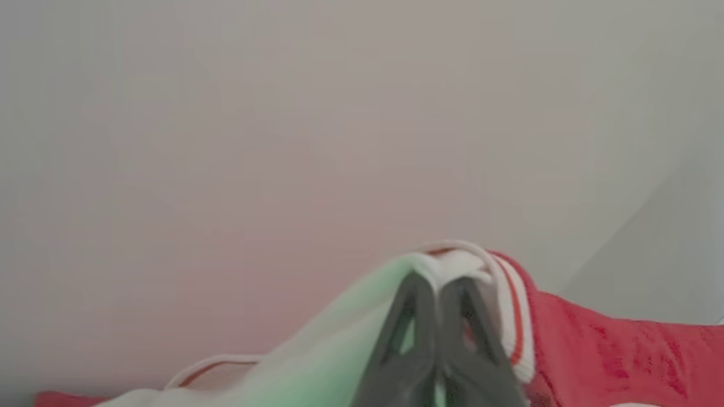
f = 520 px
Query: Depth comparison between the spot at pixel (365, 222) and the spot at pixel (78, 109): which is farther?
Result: spot at pixel (365, 222)
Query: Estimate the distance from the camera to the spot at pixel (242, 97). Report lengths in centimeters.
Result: 26.9
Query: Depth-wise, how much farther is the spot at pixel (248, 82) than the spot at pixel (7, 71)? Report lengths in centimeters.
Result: 3.7
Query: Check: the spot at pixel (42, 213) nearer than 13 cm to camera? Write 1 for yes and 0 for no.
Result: 0
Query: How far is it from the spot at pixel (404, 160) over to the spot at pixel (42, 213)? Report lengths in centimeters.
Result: 19.3
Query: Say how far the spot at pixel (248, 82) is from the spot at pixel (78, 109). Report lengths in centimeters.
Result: 7.4
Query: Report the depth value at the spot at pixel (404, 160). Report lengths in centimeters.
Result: 33.3
